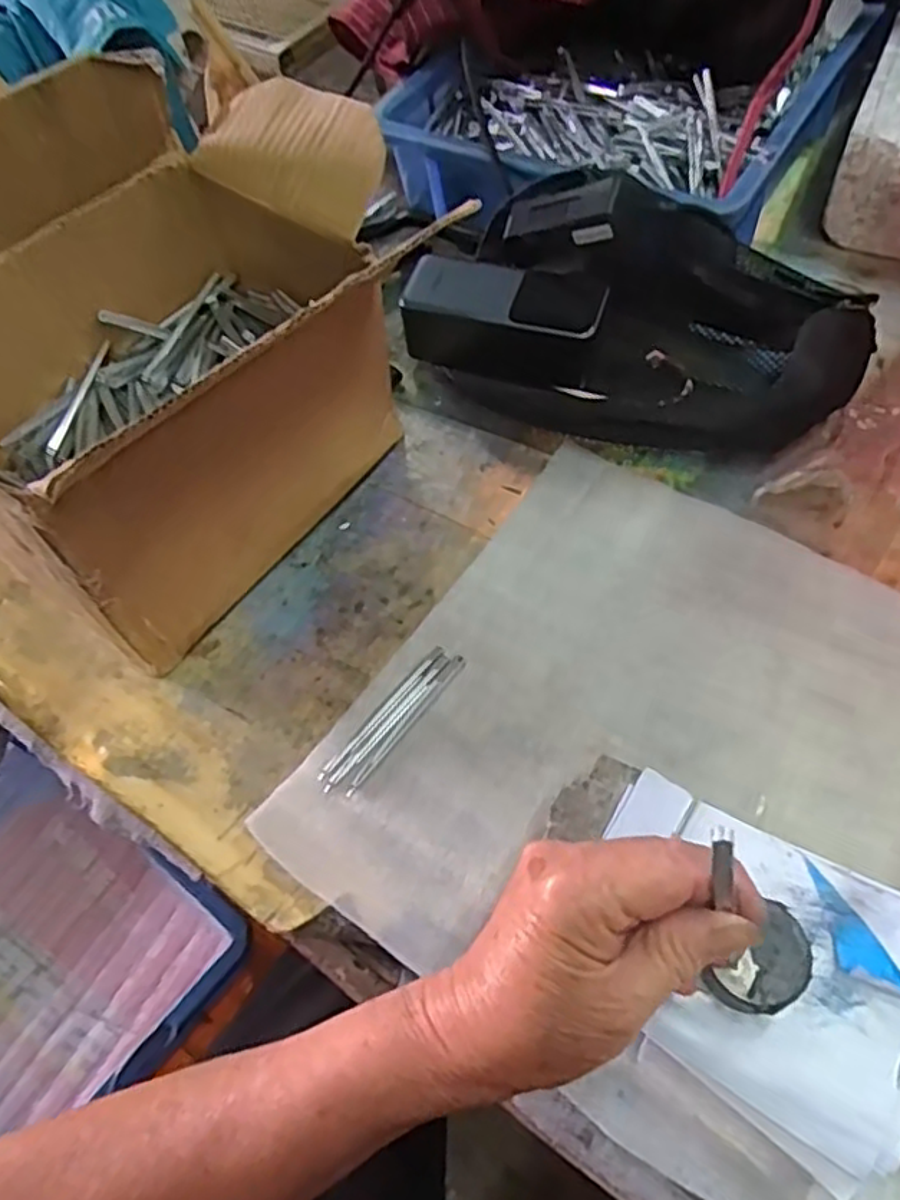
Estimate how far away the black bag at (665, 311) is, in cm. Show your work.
Edge pixels: (428, 254), (804, 434)
Actual size ≈ 26.8 cm
Size in pixels = √((804 - 428)² + (434 - 254)²) = 417 px
Focal length ≈ 810 px
Depth = focal length · actual size / size in pixels = 810 · 26.8 / 417 = 52.1 cm
